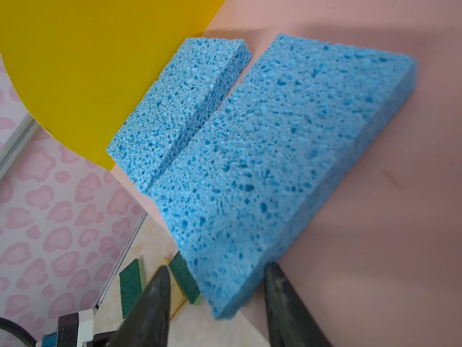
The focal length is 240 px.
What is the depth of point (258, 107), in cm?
12.8
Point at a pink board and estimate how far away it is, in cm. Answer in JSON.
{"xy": [423, 265], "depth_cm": 7.7}
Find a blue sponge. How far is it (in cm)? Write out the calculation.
Location: (260, 167)
Endpoints: (186, 259), (356, 47)
Size in the image = √((356 − 186)² + (259 − 47)²) = 272 px
Real size ≈ 11.9 cm
Distance = focal length × real size / size in the image = 240 × 11.9 / 272 = 10.5 cm
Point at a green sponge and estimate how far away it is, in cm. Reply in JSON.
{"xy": [177, 265], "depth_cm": 59.4}
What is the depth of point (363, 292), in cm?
8.2
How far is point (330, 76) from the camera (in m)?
0.111
